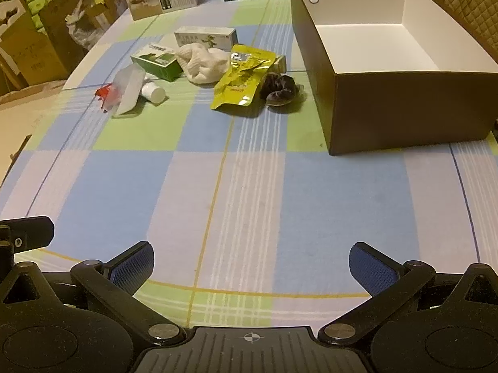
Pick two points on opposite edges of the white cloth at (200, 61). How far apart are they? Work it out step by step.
Actual size ≈ 6.7 cm
Edge pixels: (192, 84), (207, 45)
Size in pixels = √((207 − 192)² + (84 − 45)²) = 42 px
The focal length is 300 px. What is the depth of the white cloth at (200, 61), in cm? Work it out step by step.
Depth = focal length × actual size ÷ size in pixels = 300 × 6.7 ÷ 42 = 47.9 cm
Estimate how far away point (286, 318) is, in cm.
24.4
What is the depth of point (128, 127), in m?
0.433
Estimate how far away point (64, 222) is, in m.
0.341
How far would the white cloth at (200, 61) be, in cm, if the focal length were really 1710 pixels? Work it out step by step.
Depth = focal length × actual size ÷ size in pixels = 1710 × 6.7 ÷ 42 = 272.8 cm
